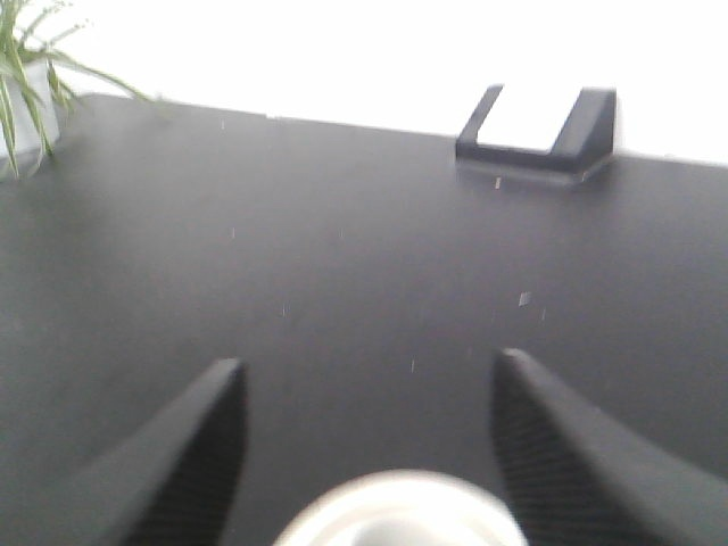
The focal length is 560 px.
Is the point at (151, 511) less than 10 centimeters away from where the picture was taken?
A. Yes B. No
A.
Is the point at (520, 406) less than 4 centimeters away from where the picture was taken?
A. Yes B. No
B.
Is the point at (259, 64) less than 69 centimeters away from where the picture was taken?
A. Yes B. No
B.
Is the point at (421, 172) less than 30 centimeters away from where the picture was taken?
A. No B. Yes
A.
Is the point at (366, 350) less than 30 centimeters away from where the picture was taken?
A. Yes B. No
B.
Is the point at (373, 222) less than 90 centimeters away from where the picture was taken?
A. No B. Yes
B.
